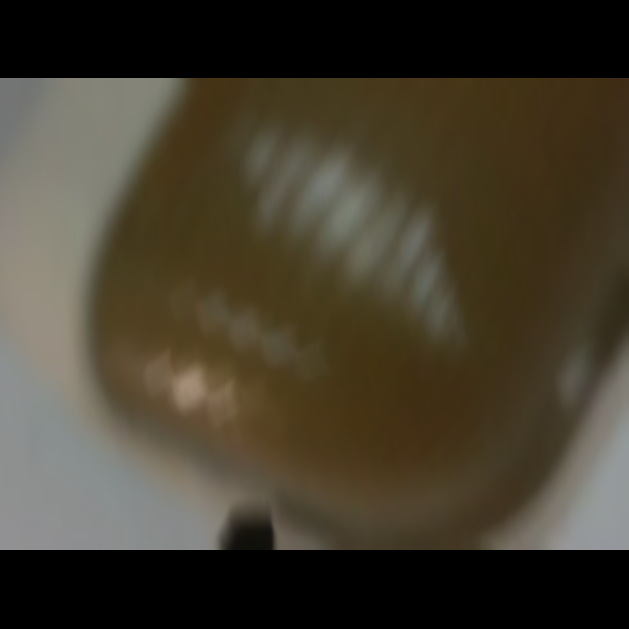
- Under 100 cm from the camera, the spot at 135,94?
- yes
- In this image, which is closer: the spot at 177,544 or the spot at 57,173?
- the spot at 177,544
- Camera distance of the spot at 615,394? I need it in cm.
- 38.4 cm
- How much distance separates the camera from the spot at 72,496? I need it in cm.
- 49.5 cm
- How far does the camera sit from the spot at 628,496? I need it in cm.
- 36.6 cm
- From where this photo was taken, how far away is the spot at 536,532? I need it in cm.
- 37.5 cm
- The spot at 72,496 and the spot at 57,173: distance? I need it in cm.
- 21.9 cm
